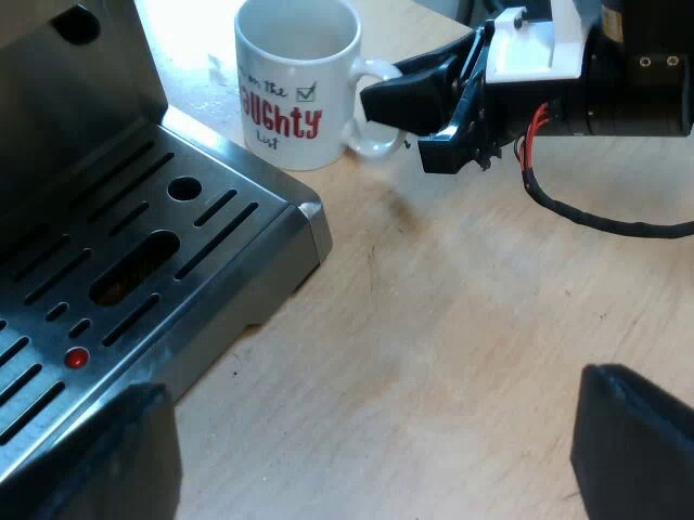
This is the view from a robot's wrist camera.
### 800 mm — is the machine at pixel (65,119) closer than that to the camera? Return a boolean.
True

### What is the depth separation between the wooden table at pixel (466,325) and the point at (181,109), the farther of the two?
~86 mm

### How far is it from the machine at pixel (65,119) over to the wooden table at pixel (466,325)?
~256 mm

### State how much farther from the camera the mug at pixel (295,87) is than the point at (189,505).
~72 mm

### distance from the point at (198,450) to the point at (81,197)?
~152 mm

